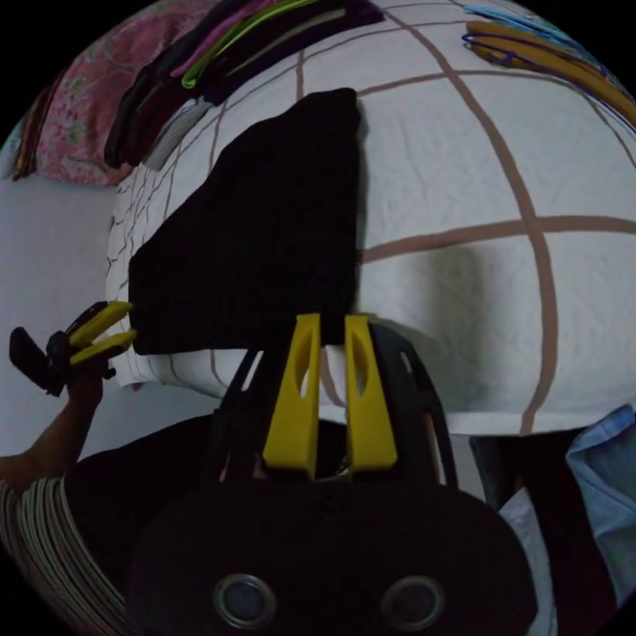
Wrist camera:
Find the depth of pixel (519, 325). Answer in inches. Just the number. 6.0
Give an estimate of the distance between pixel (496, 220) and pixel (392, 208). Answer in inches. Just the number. 4.5
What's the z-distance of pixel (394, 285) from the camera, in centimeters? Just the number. 22.8
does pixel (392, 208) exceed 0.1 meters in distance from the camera Yes
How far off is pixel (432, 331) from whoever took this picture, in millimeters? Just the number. 207
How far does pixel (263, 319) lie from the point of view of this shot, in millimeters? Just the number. 318
